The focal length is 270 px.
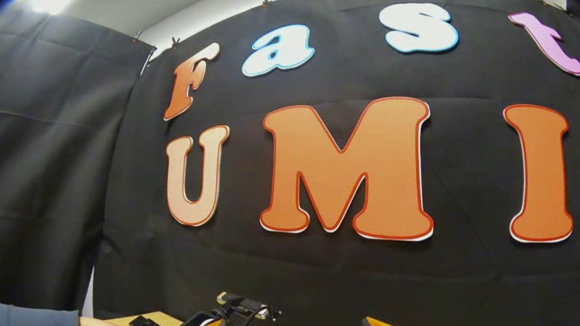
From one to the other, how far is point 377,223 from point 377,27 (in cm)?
53.7

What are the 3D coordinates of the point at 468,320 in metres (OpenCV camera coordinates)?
(0.321, 0.291, 0.294)

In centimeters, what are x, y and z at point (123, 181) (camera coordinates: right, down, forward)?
(-61.7, 4.7, 82.5)

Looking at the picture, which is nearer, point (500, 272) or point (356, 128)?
point (500, 272)

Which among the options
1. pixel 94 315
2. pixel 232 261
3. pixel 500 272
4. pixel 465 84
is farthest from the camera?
pixel 94 315

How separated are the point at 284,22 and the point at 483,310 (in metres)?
0.970

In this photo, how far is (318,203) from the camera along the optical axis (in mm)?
487

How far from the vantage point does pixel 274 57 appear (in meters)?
0.679

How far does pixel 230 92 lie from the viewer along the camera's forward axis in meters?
0.714

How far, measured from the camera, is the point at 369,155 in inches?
18.20

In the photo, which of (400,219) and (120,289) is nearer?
(400,219)

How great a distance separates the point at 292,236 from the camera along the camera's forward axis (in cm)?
50.1

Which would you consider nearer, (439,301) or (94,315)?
(439,301)

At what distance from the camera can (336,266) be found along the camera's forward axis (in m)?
0.444

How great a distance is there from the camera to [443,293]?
1.103 ft

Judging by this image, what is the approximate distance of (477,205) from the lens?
1.142 ft

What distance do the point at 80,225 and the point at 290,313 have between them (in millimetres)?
805

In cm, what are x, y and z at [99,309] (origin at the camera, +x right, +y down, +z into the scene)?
(-77.1, 59.5, 65.9)

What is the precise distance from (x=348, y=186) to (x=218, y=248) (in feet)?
1.194

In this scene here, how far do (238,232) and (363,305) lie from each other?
1.081ft

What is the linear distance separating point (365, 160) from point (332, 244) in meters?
0.189

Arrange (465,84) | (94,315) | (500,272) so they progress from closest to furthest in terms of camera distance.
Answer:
(500,272) < (465,84) < (94,315)

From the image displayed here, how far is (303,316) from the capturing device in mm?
450
